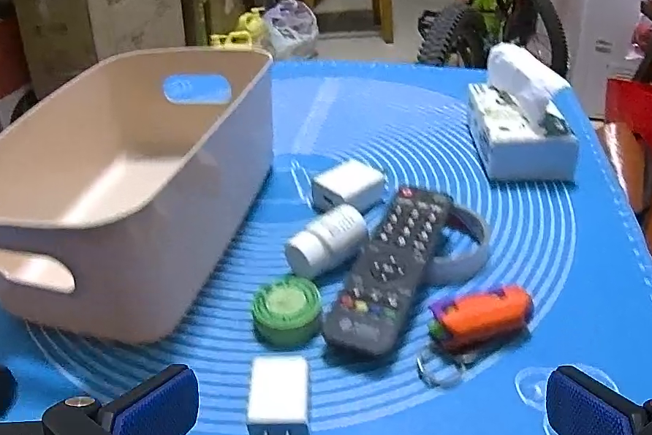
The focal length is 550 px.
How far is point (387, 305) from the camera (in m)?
0.361
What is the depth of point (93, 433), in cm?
7.5
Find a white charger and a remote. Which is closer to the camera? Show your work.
White charger: pixel (277, 394), depth ≈ 30.4 cm
Remote: pixel (387, 273), depth ≈ 38.0 cm
Comparison: 30.4 < 38.0
Closer: white charger
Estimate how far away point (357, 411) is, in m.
0.319
